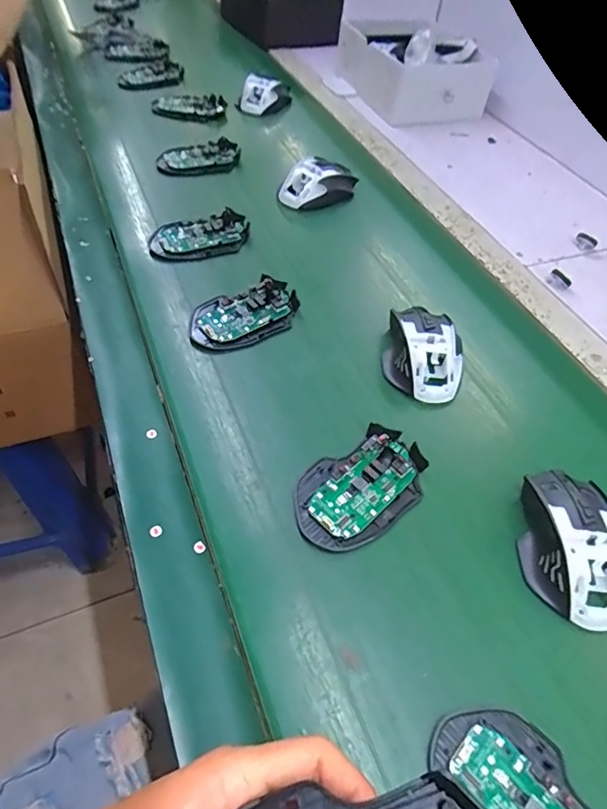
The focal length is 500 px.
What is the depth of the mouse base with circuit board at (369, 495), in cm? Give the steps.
Edge pixels: (299, 532), (419, 448)
Physical span ≈ 11.4 cm
Span in pixels = √((419 - 299)² + (532 - 448)²) = 146 px
Depth = focal length × physical span / span in pixels = 500 × 11.4 / 146 = 39.0 cm
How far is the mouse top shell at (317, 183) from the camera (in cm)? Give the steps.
Edge pixels: (282, 183), (357, 183)
Physical span ≈ 9.9 cm
Span in pixels = 357 - 282 = 75 px
Depth = focal length × physical span / span in pixels = 500 × 9.9 / 75 = 66.0 cm
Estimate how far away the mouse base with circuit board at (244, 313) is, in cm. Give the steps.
Edge pixels: (190, 341), (295, 291)
Physical span ≈ 11.7 cm
Span in pixels = √((295 - 190)² + (341 - 291)²) = 116 px
Depth = focal length × physical span / span in pixels = 500 × 11.7 / 116 = 50.4 cm
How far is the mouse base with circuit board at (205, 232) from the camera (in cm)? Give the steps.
Edge pixels: (149, 253), (250, 224)
Physical span ≈ 12.0 cm
Span in pixels = √((250 - 149)² + (253 - 224)²) = 105 px
Depth = focal length × physical span / span in pixels = 500 × 12.0 / 105 = 57.1 cm
